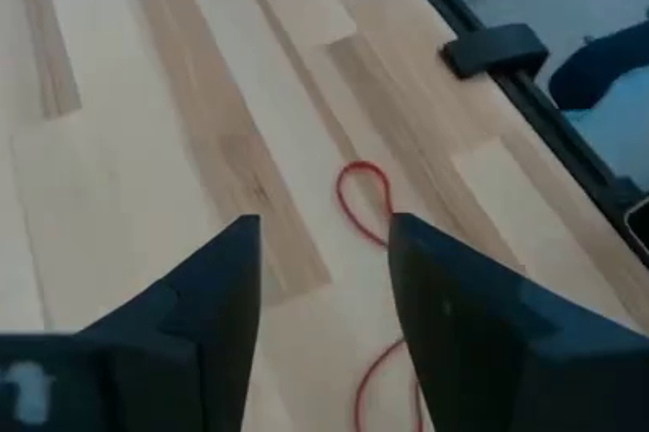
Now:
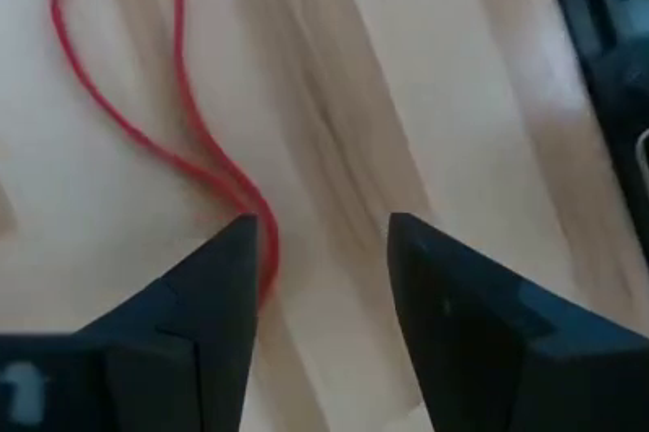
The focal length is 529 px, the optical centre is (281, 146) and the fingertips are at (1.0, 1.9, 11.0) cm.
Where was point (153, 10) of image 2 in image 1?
[377, 192]
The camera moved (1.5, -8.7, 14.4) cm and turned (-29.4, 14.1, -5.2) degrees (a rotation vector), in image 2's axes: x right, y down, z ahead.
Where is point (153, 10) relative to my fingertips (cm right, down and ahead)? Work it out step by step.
Same point in image 1: (377, 192)
Lens distortion: small
With the camera's turn undone = (377, 192) rotated by (29.4, -14.1, 5.2) degrees = (254, -91)
Disparity in x = 254 - 153 = 101 px
Pixels from centre = 254 - 281 = -27 px
Depth = (focal length * move right - pixels from centre * move ahead) / disparity = (529 * 1.5 - (-27) * 14.4) / 101 = (793.5 - (-388.8)) / 101 = 1182.3 / 101 = 11.7 cm
Right of the camera = (x - centre x) * depth / focal length = (153 - 281) * 11.7 / 529 = -2.8 cm
Down from the camera = (y - centre y) * depth / focal length = (10 - 146) * 11.7 / 529 = -3.0 cm
Offset = (right, down, depth) - fingertips = (-2.8, -3.0, 11.7) - (1.0, 1.9, 11.0) = (-3.8, -4.9, 0.7) cm
If I closed now, would that point be between the fingertips? no
